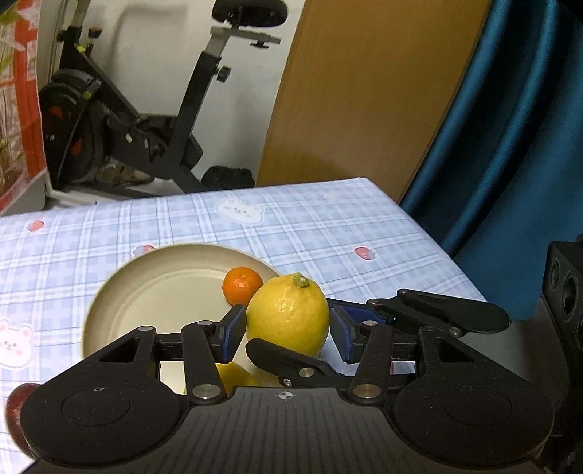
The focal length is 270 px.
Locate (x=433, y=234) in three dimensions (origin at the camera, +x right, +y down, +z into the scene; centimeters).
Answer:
(33.2, -2.6, 56.2)

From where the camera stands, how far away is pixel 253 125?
1100 mm

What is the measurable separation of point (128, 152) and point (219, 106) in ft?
1.391

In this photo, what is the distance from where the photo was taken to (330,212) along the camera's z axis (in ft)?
1.355

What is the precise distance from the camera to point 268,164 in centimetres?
54.4

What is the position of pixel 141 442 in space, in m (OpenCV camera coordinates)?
(-0.030, 0.040, 0.039)

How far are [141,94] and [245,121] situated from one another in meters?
0.498

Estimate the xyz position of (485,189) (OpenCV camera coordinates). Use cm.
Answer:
(37.5, -10.7, 41.4)

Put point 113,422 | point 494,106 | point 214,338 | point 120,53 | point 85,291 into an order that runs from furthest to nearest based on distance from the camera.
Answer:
point 120,53
point 494,106
point 85,291
point 214,338
point 113,422

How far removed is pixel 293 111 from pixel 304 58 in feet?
0.336

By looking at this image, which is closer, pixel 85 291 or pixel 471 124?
pixel 85 291

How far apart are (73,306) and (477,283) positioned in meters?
0.606

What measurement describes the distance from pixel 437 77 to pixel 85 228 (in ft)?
2.003

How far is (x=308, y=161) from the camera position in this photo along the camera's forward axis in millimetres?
533

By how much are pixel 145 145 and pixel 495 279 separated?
0.990 metres

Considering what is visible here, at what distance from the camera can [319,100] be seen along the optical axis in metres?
0.442

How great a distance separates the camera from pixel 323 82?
41.7 centimetres

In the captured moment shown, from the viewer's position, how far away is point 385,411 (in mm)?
53

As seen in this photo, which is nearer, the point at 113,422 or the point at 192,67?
the point at 113,422

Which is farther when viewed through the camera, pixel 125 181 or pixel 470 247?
pixel 125 181

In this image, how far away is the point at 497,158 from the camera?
0.373 meters

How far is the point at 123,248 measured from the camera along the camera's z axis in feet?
0.879

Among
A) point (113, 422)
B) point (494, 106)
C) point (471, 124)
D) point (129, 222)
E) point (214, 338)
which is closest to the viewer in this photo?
point (113, 422)
